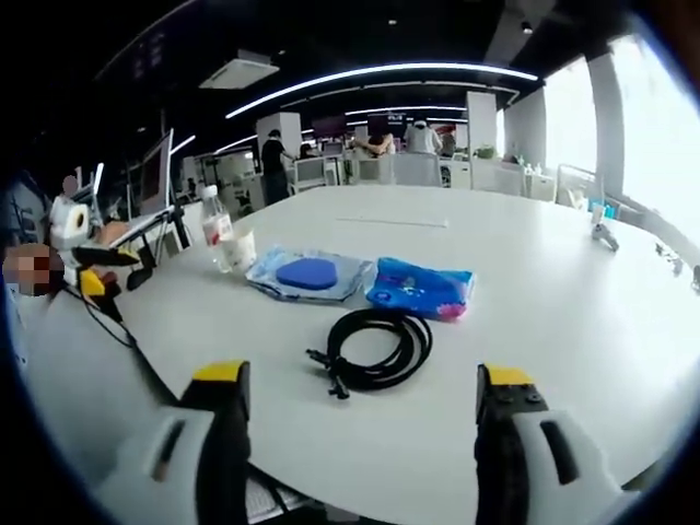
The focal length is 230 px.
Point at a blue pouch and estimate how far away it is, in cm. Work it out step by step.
Position in the image: (435, 294)
Endpoints: (374, 282), (467, 298)
Size in the image = √((467 − 374)² + (298 − 282)²) = 94 px
True size ≈ 12.8 cm
Depth = focal length × true size ÷ size in the image = 230 × 12.8 ÷ 94 = 31.3 cm
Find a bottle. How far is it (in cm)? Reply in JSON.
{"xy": [217, 226], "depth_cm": 37.1}
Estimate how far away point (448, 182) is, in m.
2.858
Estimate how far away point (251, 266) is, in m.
0.386
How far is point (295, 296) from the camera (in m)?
0.320
